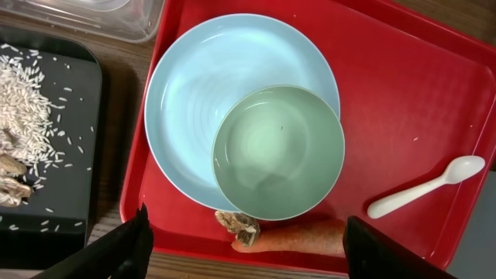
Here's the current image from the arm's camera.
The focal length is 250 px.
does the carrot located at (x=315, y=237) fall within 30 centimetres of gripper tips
yes

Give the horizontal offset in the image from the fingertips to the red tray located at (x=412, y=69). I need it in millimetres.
184 millimetres to the right

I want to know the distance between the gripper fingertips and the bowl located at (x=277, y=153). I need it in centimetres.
17 centimetres

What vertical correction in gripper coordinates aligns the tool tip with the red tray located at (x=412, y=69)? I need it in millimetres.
20 millimetres up

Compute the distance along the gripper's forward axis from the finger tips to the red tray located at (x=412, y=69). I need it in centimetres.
22 centimetres

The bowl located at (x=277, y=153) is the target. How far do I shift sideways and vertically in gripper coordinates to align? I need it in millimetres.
31 millimetres to the right; 57 millimetres down

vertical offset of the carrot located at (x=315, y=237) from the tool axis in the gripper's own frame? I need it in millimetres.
137 millimetres down

